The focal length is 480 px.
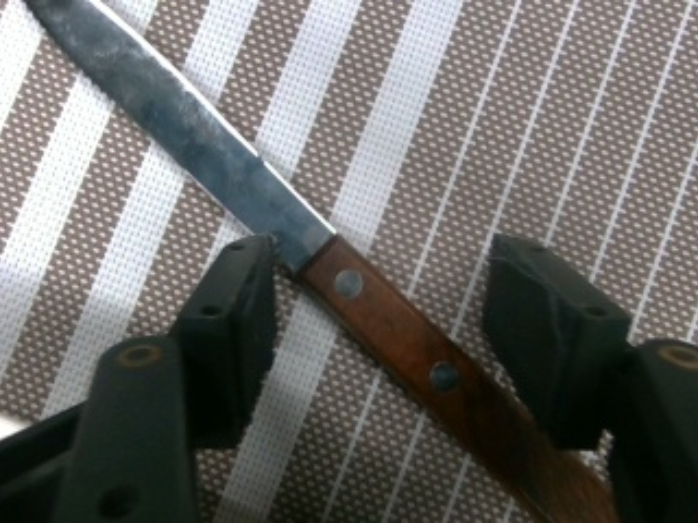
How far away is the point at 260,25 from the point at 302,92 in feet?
0.062

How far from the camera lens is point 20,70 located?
0.109 metres

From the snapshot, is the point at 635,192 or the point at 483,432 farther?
the point at 635,192

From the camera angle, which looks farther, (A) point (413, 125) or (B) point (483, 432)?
(A) point (413, 125)

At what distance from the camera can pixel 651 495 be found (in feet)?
0.200

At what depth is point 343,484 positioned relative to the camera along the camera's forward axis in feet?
0.348

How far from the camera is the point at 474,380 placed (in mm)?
89

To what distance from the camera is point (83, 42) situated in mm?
108

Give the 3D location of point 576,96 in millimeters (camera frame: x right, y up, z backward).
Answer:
(53, 39, -111)

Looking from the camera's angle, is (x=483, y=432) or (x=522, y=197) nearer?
(x=483, y=432)

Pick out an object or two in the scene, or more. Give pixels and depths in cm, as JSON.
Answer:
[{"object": "riveted wooden handle", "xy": [406, 354], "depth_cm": 9.0}, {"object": "steel blade", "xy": [186, 131], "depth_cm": 10.6}, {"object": "striped placemat", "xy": [590, 131], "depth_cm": 11.0}]

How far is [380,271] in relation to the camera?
108 millimetres

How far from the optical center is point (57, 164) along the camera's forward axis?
0.355 feet

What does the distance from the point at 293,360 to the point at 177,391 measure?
0.162 feet

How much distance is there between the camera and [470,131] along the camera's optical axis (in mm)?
110

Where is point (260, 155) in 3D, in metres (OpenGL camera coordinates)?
(-0.020, 0.024, -0.108)

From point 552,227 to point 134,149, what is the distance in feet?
0.322

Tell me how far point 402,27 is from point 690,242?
0.083 m
